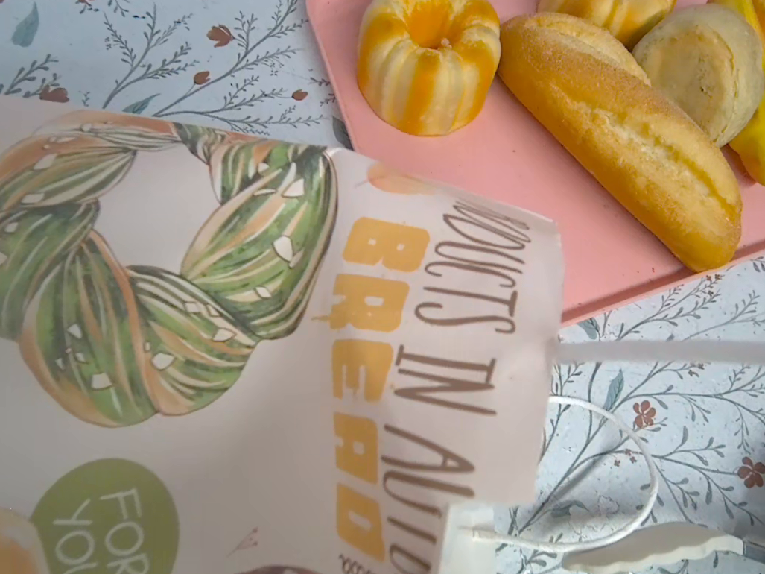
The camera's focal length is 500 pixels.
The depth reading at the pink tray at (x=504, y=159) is 33 centimeters.
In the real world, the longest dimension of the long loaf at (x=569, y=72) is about 19 centimeters.
